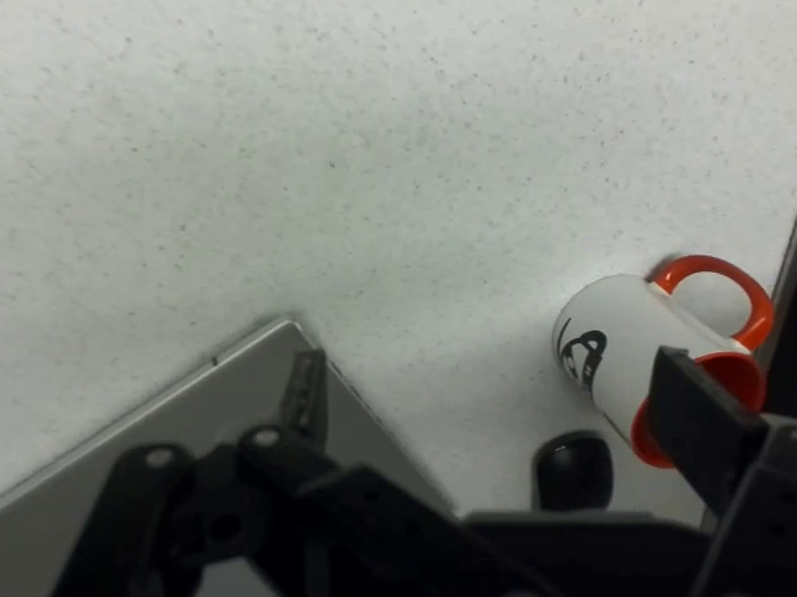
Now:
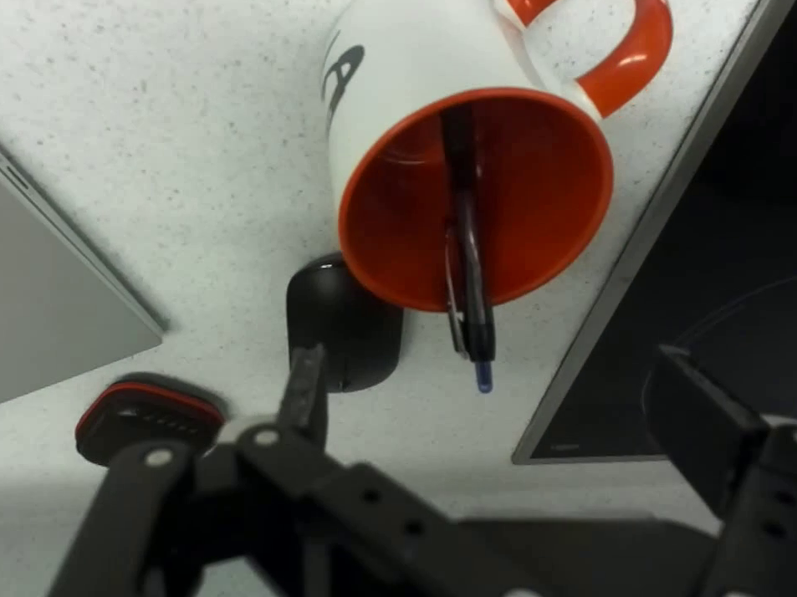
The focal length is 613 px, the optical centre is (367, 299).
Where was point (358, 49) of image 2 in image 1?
[597, 332]
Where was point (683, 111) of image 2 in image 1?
hidden
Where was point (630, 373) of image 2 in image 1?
hidden
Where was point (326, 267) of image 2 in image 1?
[561, 448]
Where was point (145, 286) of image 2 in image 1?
[441, 483]
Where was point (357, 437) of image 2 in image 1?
hidden
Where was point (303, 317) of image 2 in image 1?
[550, 484]
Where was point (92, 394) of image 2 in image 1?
hidden
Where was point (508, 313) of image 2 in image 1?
hidden
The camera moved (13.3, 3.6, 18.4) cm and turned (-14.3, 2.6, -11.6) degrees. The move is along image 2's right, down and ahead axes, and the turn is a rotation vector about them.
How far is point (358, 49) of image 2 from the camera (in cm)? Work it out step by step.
Match in image 1: (597, 332)
Lens distortion: small
Corrected for the turn = (597, 332) rotated by (14.3, -2.6, 11.6) degrees = (572, 222)
Shift in x = 572 − 358 = 214 px
Pixels from centre = 572 − 367 = 205 px
Depth = (focal length × move right − pixels from centre × move ahead) ÷ shift = (613 × 13.3 − 205 × 18.4) ÷ 214 = (8152.9 − 3772) ÷ 214 = 4380.9 ÷ 214 = 20.5 cm
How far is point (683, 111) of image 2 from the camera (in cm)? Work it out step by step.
Match in image 1: hidden, so can't triangulate
Depth by eye ≈ 28.6 cm
